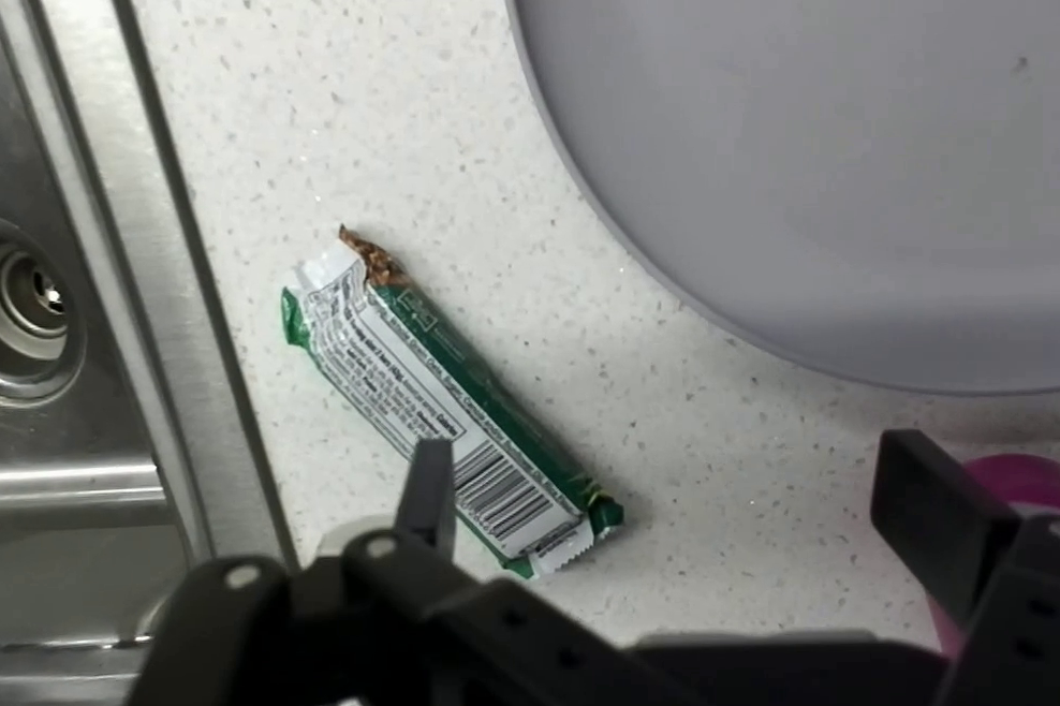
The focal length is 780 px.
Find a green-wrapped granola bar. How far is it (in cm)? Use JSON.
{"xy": [403, 366], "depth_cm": 24.5}
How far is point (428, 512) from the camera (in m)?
0.13
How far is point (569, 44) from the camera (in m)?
0.22
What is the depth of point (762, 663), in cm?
9.1
